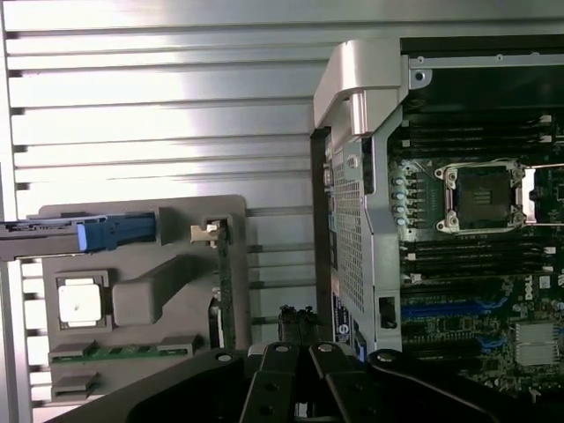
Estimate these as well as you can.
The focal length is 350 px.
So how far away from us is the spot at pixel x=373, y=246 in this picture?
8.4 inches

distance the spot at pixel x=525, y=225 and the spot at pixel x=354, y=168
10.0 inches

Distance from the spot at pixel x=373, y=246 to the spot at pixel x=533, y=188?
10.0 inches

